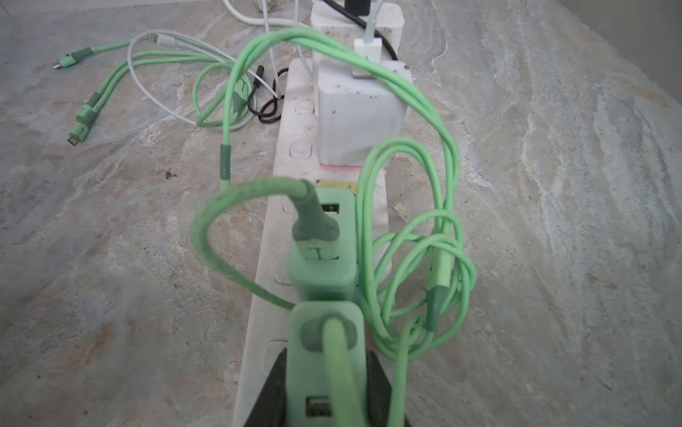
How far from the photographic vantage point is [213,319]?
6.00 inches

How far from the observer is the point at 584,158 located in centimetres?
21.9

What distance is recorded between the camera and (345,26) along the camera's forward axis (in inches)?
5.40

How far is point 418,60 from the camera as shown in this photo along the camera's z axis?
0.901 ft

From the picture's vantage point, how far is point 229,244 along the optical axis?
0.570 ft

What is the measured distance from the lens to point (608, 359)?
149 millimetres

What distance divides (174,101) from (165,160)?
0.229ft

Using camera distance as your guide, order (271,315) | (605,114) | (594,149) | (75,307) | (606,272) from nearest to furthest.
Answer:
(271,315) → (75,307) → (606,272) → (594,149) → (605,114)

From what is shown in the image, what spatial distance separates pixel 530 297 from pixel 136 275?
0.269 metres

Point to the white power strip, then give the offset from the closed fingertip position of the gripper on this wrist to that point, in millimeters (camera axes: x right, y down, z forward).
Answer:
(269, 266), offset (-33, -31, 42)

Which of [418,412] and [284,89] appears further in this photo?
[284,89]

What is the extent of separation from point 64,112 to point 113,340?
0.218 metres

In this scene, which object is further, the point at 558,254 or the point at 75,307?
the point at 558,254

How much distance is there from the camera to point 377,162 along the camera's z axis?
0.356 ft

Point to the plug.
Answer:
(324, 355)

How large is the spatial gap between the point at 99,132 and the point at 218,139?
0.353ft

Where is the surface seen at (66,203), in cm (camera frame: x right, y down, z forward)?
(-20.2, -2.0, 18.5)

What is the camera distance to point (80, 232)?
0.175m

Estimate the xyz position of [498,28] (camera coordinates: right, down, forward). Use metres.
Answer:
(0.219, -0.242, 0.309)
